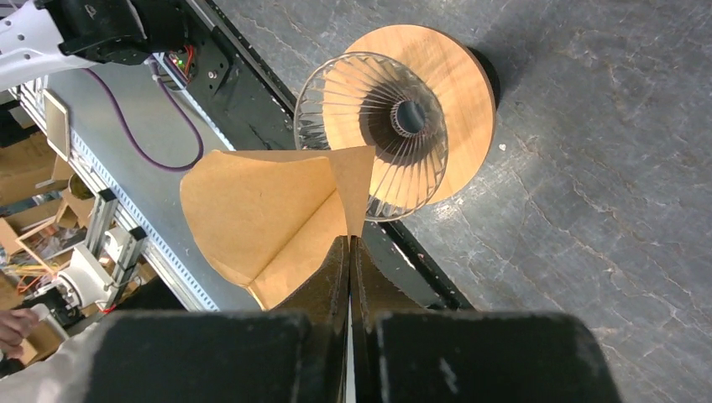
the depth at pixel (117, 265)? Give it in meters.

Around 0.866 meters

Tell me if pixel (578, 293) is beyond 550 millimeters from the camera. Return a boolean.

False

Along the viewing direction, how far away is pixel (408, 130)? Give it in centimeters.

Around 25.6 centimeters

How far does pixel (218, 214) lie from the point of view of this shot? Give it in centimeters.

Around 16.6 centimeters

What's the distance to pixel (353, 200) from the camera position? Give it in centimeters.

Around 14.0 centimeters

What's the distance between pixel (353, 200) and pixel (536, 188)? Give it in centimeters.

Around 27.9 centimeters

